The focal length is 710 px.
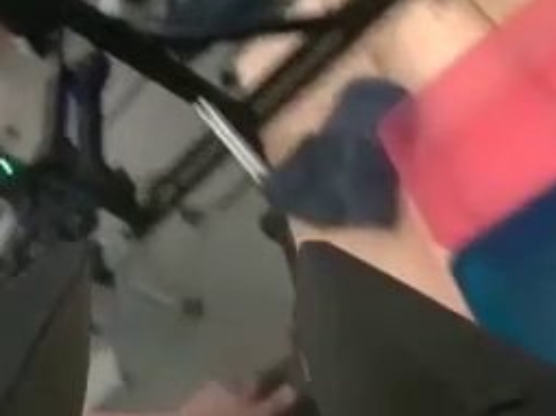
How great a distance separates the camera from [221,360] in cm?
203.0

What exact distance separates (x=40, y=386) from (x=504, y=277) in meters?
0.665

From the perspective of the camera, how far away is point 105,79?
1.195 m

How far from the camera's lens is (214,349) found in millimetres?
2065

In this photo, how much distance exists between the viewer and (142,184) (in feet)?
3.845

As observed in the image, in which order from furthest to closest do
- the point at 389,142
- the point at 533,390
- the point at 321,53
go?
1. the point at 321,53
2. the point at 389,142
3. the point at 533,390

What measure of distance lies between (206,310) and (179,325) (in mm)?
116

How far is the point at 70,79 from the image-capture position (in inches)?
44.88

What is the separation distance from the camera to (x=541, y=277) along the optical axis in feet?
2.209

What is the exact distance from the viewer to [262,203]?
3.265 ft

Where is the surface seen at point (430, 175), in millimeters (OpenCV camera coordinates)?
(158, -37, 799)

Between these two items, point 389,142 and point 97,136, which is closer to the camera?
point 389,142

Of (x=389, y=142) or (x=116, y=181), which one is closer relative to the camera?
(x=389, y=142)

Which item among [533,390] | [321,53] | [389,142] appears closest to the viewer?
[533,390]

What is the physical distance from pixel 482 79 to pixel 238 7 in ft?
1.897

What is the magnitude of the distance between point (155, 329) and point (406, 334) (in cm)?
228.5

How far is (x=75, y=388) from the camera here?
0.293 feet

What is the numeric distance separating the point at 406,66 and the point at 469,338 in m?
0.848

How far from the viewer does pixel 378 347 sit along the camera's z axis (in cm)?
8.5

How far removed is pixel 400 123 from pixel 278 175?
168 mm

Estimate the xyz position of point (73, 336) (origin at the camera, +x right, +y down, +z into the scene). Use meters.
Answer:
(-0.024, 0.015, 0.083)

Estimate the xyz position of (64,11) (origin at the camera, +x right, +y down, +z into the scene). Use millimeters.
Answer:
(-269, -249, 850)

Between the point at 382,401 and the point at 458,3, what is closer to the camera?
the point at 382,401
